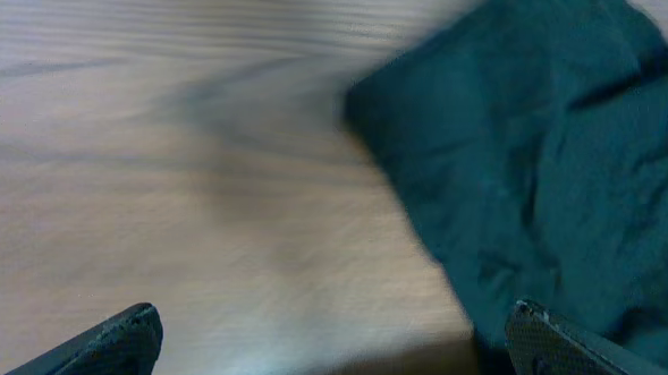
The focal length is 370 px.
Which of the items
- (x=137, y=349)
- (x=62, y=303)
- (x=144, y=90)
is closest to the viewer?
(x=137, y=349)

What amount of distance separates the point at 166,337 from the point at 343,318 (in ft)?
0.343

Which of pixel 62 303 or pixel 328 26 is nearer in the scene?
pixel 62 303

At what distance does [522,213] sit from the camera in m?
0.250

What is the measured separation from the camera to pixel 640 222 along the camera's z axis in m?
0.259

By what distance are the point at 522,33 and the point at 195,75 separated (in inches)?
9.45

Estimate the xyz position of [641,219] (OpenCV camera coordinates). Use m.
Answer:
(0.220, 0.023, 0.259)

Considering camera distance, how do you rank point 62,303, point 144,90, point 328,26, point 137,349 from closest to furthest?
point 137,349 → point 62,303 → point 144,90 → point 328,26

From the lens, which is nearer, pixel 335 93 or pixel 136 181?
pixel 136 181

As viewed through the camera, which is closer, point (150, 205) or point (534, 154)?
point (150, 205)

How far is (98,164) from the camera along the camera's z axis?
22.8cm

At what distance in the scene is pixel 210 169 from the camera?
0.771ft

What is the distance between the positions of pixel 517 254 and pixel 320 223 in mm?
134

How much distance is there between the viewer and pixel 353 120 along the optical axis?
252 millimetres

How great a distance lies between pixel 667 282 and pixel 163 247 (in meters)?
0.338

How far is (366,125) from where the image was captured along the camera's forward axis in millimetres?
252

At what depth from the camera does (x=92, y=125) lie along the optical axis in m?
0.232

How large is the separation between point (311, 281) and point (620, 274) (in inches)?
8.41

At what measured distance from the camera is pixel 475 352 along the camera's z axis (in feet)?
0.754

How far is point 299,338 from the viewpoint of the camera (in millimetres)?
221

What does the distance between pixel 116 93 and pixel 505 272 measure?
28.0cm

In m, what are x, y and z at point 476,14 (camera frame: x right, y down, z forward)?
(0.108, -0.132, 0.278)

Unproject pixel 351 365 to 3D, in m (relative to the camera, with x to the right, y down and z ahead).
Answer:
(0.010, 0.108, 0.221)
